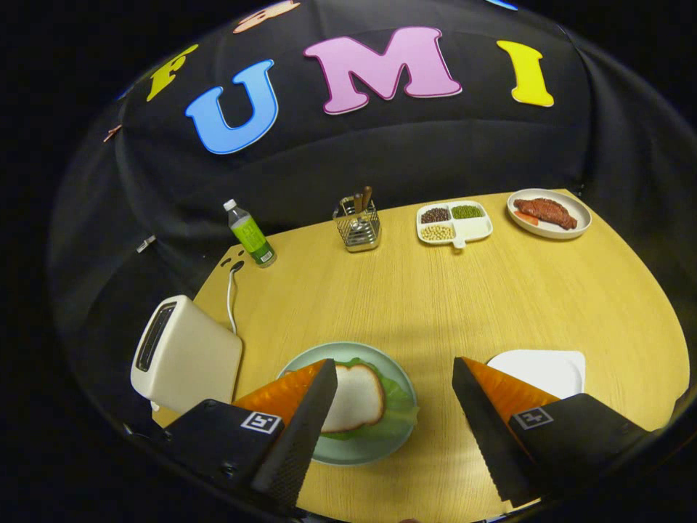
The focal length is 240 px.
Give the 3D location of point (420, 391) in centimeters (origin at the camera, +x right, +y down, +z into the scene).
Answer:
(7.7, 17.7, 23.3)

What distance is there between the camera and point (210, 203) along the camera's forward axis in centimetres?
75.3

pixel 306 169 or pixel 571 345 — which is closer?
pixel 571 345

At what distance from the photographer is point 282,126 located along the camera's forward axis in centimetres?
54.4

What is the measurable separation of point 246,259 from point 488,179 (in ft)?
2.552

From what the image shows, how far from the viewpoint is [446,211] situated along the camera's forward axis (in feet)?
1.632

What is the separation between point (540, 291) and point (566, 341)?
0.103m

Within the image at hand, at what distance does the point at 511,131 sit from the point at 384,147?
364 millimetres

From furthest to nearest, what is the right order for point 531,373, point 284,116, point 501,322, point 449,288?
1. point 284,116
2. point 449,288
3. point 501,322
4. point 531,373

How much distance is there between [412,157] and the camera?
1.845 feet

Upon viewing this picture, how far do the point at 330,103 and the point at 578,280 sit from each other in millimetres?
698

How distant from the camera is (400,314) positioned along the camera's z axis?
1.118 feet

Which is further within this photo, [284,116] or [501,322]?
[284,116]

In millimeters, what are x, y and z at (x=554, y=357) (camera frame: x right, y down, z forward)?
(228, 128, 173)

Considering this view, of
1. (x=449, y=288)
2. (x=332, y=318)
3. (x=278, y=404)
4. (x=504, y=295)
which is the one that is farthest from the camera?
(x=332, y=318)

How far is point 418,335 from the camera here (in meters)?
0.299

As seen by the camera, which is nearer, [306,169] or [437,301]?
[437,301]

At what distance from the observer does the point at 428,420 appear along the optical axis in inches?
7.78

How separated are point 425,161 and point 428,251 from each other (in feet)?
1.048

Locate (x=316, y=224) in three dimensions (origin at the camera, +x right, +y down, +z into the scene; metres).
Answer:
(-0.101, -0.133, 0.732)

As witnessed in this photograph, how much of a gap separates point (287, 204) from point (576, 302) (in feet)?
2.539

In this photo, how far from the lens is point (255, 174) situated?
0.660 m

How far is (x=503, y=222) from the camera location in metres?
0.430
